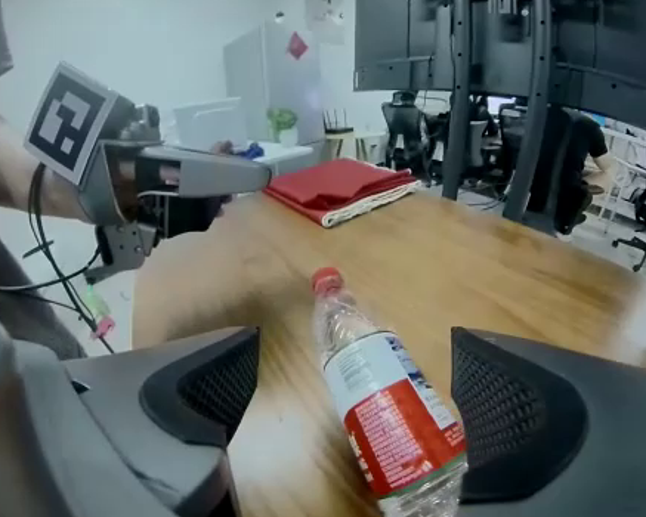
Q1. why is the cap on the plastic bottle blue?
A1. the cap on the bottle is actually red, not blue.

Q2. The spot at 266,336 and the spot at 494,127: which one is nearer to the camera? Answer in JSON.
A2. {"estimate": "spot at 266,336"}

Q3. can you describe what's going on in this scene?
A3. a gripper is reaching over a wooden table toward a plastic bottle lying on its side, with some folded fabric further back. on the left, an arm is next to another gripper that has a black and white square marker on it. behind the table is an office-like room with chairs, monitors and someone sitting down.

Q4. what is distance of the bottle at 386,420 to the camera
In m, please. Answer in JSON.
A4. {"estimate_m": 0.11}

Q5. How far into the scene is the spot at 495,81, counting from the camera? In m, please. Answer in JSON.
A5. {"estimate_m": 0.40}

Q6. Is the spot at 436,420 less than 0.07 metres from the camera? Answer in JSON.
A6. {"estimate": false}

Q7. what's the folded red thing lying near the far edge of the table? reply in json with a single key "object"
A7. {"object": "folded cloth"}

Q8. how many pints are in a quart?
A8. 2 pints

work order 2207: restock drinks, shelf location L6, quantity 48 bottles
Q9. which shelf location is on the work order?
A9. the shelf location is L6.

